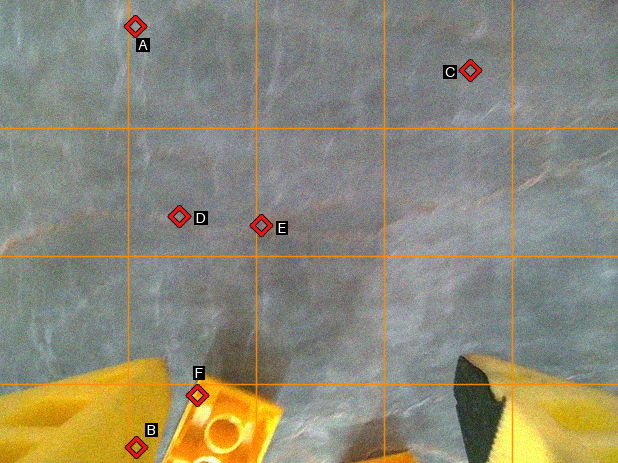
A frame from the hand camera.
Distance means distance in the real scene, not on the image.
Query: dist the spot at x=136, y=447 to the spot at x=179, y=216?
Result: 95 mm
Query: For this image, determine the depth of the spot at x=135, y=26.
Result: 159 mm
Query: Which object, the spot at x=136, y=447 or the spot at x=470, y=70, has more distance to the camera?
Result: the spot at x=470, y=70
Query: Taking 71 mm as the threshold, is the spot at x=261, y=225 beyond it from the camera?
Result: yep
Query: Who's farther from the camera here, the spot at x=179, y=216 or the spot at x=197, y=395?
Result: the spot at x=179, y=216
